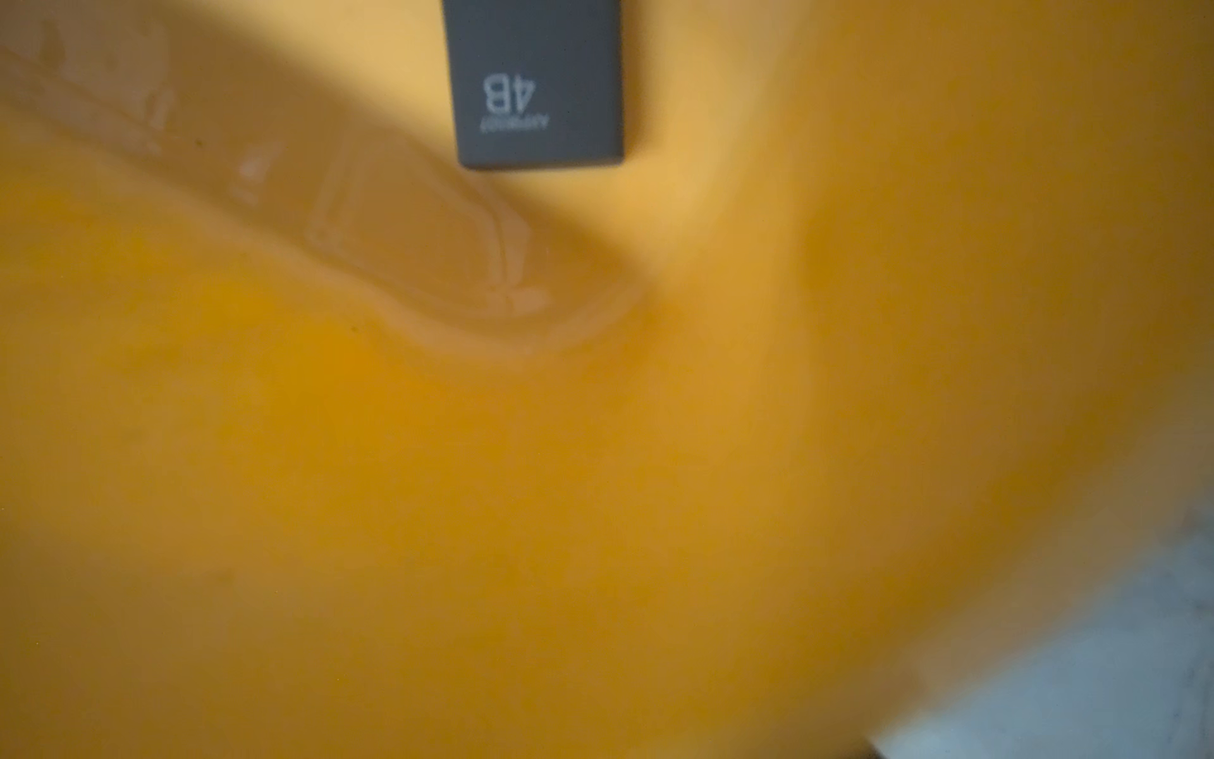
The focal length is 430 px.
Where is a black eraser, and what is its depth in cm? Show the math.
Location: (533, 54)
Opposite edges: (451, 85), (620, 79)
Size in pixels = sqrt((620 - 451)^2 + (85 - 79)^2) = 169 px
Physical size: about 2.4 cm
Depth = focal length * physical size / size in pixels = 430 * 2.4 / 169 = 6.1 cm
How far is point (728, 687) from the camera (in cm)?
9.4
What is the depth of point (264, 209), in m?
0.073
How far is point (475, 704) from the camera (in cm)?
8.7
